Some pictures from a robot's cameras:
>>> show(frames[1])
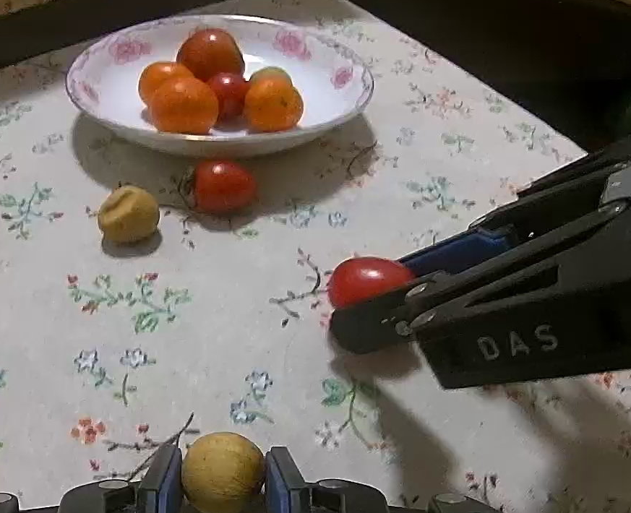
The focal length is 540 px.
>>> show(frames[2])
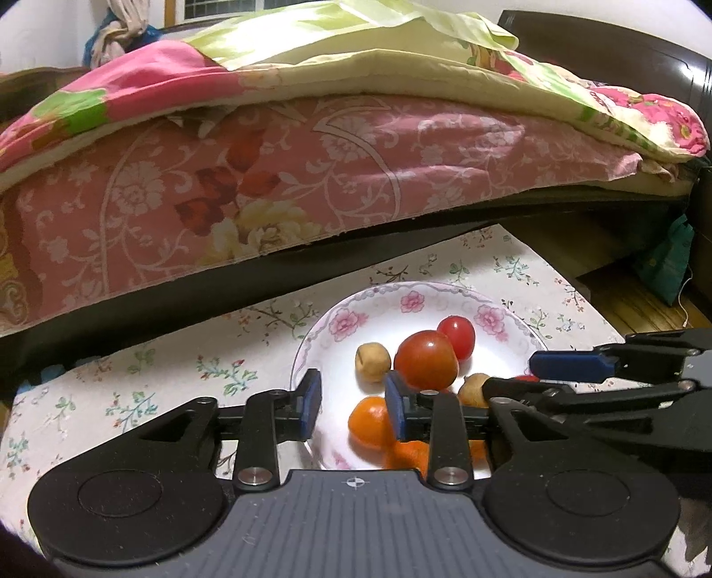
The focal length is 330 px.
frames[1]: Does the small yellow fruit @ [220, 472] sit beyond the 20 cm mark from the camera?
no
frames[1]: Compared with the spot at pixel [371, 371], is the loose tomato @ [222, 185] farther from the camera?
yes
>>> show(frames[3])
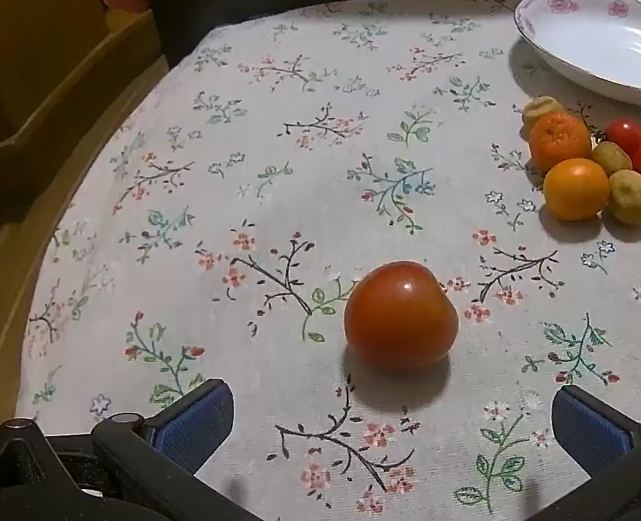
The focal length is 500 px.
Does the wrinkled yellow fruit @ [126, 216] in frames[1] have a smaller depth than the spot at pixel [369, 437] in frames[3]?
no
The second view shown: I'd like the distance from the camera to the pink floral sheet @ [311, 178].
23.9 cm
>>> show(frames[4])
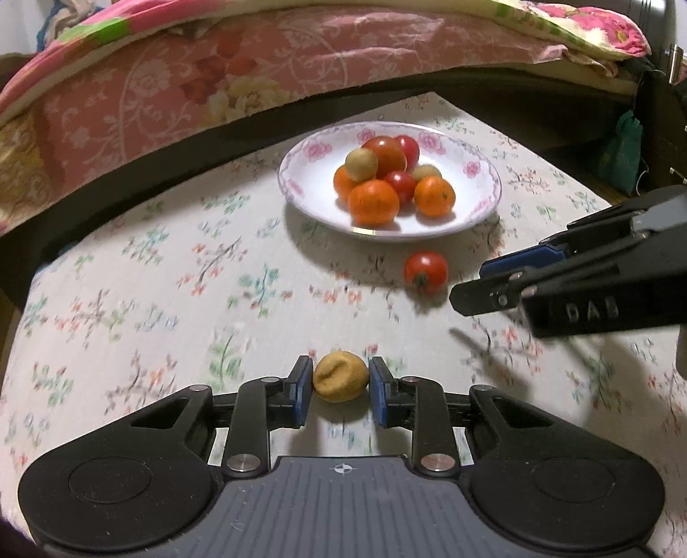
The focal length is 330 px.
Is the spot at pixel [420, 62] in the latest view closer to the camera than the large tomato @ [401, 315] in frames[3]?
no
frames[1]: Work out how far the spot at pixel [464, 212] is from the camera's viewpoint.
29.1 cm
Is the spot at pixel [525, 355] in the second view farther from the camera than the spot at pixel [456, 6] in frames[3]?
no
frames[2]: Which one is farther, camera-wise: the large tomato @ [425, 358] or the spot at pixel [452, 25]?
the spot at pixel [452, 25]
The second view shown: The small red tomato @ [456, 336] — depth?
22.6 cm
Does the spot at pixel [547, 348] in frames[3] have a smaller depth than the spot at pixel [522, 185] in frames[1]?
yes
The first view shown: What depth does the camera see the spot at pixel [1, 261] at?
21.6 cm
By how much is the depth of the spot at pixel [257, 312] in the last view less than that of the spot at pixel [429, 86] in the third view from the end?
5.0 cm
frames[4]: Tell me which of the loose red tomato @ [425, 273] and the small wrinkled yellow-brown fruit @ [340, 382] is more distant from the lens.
the loose red tomato
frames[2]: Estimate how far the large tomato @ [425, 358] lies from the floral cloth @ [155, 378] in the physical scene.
19.9 cm
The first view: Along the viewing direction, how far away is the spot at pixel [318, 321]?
21.9 cm
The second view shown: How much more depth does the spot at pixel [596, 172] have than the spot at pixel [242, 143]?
14.9 cm
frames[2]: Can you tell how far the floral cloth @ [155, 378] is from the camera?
21.9 cm
